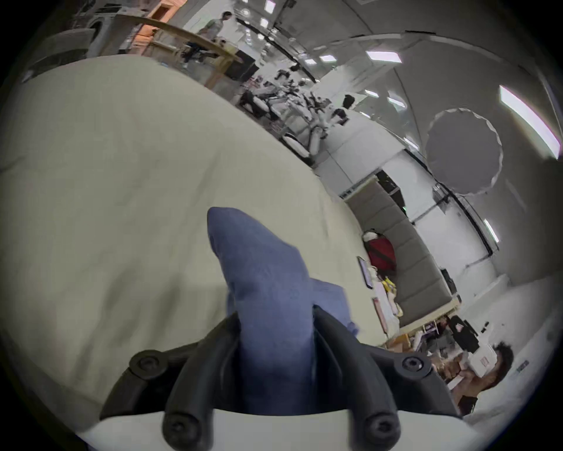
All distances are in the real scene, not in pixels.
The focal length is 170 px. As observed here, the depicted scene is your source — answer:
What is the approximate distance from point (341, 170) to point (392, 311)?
2.862 meters

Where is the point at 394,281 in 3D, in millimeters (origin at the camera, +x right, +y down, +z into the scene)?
(699, 345, 844)

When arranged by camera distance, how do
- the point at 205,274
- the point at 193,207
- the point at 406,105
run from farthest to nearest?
the point at 406,105, the point at 193,207, the point at 205,274

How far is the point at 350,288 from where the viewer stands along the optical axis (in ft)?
1.611

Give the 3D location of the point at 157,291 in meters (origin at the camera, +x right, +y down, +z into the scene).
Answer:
(-0.130, 0.069, 0.135)

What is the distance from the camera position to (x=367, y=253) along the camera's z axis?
94.2 cm

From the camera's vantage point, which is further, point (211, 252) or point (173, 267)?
point (211, 252)

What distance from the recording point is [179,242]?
0.187 meters

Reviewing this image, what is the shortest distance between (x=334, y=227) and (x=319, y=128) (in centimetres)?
223.1

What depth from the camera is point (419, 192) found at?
504.7cm

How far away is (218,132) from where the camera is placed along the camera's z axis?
447 mm

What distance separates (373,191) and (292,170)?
84.6 centimetres

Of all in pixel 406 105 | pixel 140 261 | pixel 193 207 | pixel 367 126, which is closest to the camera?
pixel 140 261

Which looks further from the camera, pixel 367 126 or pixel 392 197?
pixel 392 197

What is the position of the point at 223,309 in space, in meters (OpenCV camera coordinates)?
(-0.071, 0.102, 0.181)

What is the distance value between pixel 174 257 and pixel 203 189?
0.144 metres

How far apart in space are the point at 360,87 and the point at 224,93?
4.612 m

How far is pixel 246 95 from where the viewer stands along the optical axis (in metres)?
2.731

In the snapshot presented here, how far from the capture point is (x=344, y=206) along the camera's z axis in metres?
1.253

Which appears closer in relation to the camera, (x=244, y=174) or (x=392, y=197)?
(x=244, y=174)

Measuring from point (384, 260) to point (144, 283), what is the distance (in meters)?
1.042

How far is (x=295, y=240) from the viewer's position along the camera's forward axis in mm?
403

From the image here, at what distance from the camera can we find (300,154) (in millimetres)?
2438
